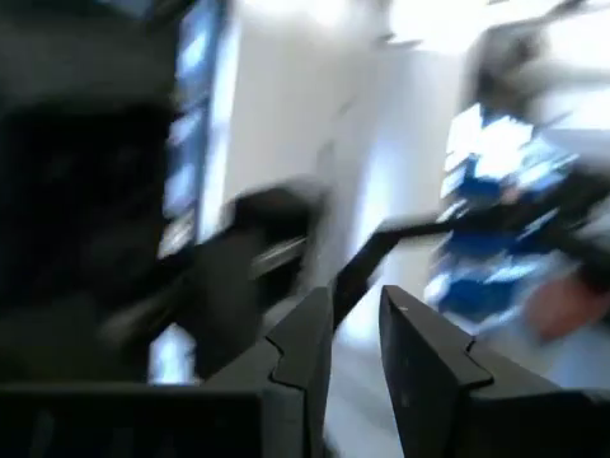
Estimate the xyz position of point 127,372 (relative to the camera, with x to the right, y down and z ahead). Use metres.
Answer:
(-0.056, 0.045, 0.131)

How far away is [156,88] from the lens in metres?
0.139

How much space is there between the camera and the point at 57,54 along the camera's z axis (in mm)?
126

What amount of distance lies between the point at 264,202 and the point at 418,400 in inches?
5.04

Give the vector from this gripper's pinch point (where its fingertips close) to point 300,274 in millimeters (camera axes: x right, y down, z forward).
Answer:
(-16, 3, 100)

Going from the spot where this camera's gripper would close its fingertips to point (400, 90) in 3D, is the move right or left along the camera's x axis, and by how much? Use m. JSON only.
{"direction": "right", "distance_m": 0.660}

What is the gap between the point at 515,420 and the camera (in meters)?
0.045

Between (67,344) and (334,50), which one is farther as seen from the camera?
(334,50)

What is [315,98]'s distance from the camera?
2819 millimetres

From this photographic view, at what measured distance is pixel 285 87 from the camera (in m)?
2.717

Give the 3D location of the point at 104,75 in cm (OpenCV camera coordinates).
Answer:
(-6.2, -4.8, 13.0)

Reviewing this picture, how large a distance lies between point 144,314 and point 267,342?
0.292ft

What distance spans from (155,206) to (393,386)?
0.105m

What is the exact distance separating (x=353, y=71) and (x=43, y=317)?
3026mm

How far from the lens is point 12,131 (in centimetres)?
11.8

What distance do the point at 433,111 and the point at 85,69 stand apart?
286.1 cm

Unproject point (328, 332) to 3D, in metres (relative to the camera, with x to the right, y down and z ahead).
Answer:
(0.004, 0.020, 0.077)

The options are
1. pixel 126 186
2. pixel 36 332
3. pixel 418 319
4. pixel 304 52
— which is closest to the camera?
pixel 418 319

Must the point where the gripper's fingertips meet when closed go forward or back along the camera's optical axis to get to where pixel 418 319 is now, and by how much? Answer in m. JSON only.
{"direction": "back", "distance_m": 0.028}

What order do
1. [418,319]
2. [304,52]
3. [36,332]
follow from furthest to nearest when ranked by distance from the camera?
[304,52] > [36,332] > [418,319]

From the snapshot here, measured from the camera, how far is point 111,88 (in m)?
0.129

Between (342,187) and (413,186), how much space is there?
1.682ft

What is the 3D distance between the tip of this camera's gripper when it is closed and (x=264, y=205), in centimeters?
9.0

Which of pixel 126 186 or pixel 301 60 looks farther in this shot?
pixel 301 60

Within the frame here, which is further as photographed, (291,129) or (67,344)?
(291,129)

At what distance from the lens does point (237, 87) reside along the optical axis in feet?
8.487

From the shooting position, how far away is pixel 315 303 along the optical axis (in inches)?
3.55
